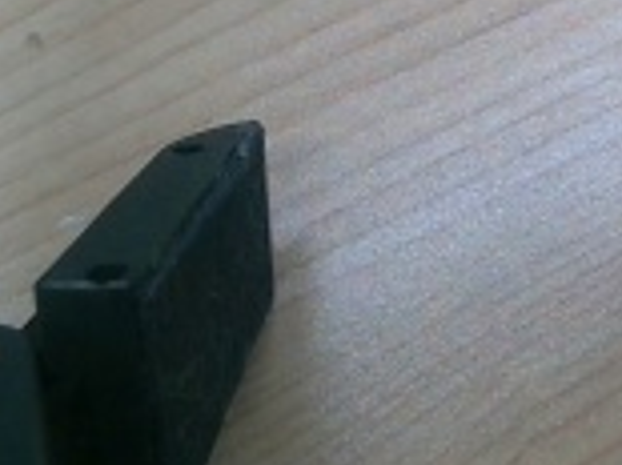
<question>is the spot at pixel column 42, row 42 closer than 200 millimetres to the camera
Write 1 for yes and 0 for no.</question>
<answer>1</answer>
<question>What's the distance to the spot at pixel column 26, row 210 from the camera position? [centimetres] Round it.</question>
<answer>12 centimetres</answer>
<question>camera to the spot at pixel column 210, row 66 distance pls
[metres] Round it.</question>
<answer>0.13 metres</answer>
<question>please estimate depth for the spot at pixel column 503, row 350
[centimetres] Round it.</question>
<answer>10 centimetres</answer>
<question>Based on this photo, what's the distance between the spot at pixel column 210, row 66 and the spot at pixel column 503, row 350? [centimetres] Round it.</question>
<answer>6 centimetres</answer>
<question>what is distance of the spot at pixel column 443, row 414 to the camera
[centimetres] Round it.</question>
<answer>10 centimetres</answer>
